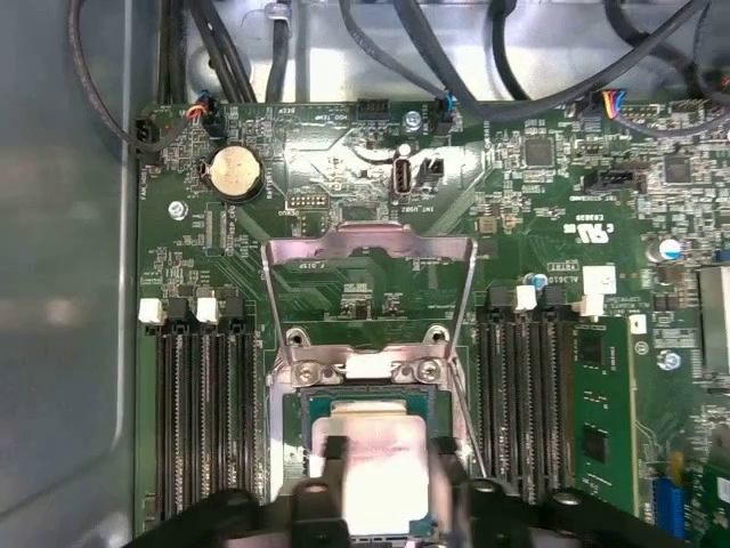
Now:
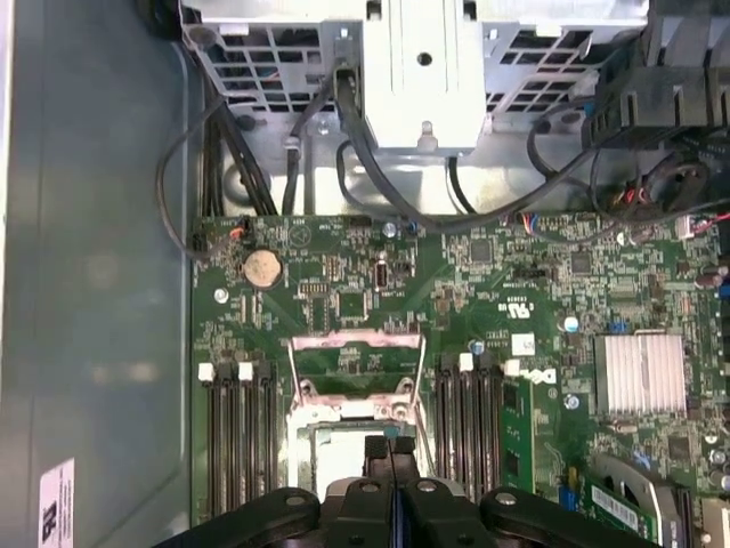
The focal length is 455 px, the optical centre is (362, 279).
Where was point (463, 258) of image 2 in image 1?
[514, 161]
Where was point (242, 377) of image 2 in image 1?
[202, 318]
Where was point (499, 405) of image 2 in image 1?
[569, 363]
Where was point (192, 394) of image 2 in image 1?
[136, 349]
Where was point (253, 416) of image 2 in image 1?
[221, 377]
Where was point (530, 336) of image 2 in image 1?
[610, 268]
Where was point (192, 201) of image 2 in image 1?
[140, 85]
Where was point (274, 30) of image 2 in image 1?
out of view
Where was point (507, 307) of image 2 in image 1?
[576, 229]
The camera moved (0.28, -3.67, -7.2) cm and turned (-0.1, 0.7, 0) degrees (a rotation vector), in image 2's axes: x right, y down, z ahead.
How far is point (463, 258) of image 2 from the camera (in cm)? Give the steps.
In image 1: (514, 161)
Lens distortion: small
Without the rotation = (514, 161) rotated by (0.1, -0.7, 0) degrees = (508, 161)
Shift in y = 161 - 258 = -97 px
Pixels from centre = 161 - 279 = -118 px
Depth = (focal length × move down - pixels from centre × move ahead) / shift = (455 × (-3.67) - (-118) × (-7.2)) / (-97) = (-1669.85 - 849.6) / (-97) = -2519.45 / (-97) = 26.0 cm
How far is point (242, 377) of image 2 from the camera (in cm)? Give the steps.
In image 1: (202, 318)
Lens distortion: small
Without the rotation = (202, 318) rotated by (0.1, -0.7, 0) degrees = (196, 317)
Shift in y = 317 - 377 = -60 px
Pixels from centre = 317 - 279 = 38 px
Depth = (focal length × move down - pixels from centre × move ahead) / shift = (455 × (-3.67) - 38 × (-7.2)) / (-60) = (-1669.85 - (-273.6)) / (-60) = -1396.25 / (-60) = 23.3 cm
